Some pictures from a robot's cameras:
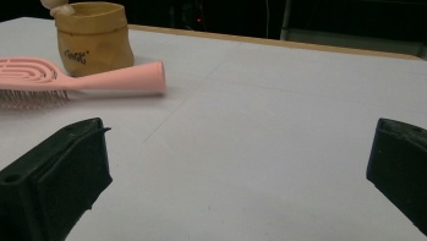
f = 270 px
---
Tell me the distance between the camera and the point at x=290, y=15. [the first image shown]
1575 mm

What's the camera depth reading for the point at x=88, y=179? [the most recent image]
76 mm

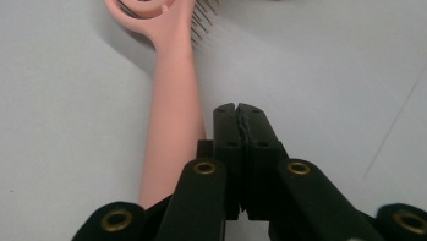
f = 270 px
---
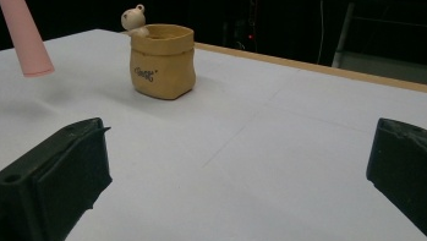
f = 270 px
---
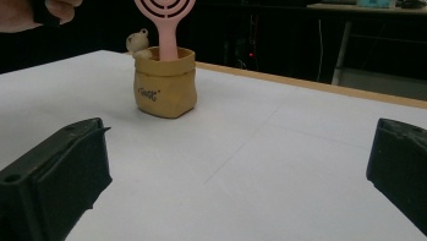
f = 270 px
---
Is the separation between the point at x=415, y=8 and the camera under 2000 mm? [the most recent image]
yes

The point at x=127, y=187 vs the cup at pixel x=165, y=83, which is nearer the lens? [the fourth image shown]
the point at x=127, y=187

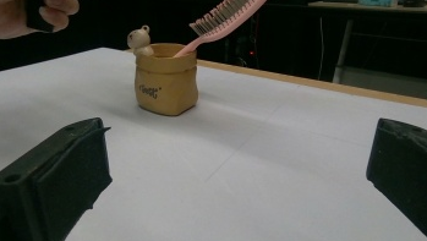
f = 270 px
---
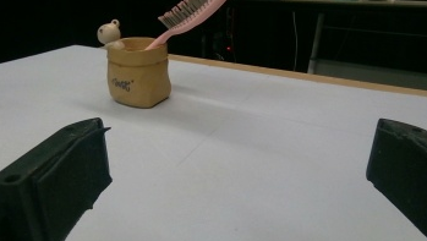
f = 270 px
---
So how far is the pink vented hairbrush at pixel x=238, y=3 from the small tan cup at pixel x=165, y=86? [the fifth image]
125 mm

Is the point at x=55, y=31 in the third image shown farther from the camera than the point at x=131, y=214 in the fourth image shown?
yes

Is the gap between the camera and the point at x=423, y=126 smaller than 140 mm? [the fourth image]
no

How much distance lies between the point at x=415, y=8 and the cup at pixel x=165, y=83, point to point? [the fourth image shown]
1226 mm

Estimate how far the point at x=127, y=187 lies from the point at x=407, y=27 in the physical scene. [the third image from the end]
1647 mm

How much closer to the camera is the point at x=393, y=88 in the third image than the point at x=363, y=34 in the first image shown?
1122 mm

